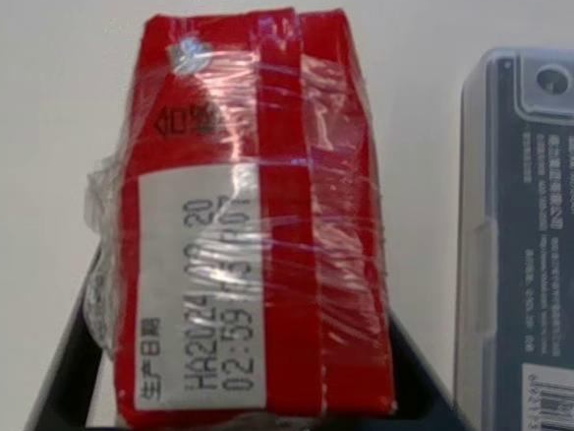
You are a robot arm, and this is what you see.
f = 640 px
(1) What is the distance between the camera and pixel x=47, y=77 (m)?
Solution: 0.183 m
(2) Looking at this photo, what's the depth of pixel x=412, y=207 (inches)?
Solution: 7.0 in
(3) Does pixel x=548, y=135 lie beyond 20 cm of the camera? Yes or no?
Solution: no
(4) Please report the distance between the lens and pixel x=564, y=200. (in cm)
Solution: 16.4 cm
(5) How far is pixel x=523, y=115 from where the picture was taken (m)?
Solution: 0.171 m
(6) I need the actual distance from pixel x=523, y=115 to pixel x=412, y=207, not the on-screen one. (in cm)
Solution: 3.4 cm
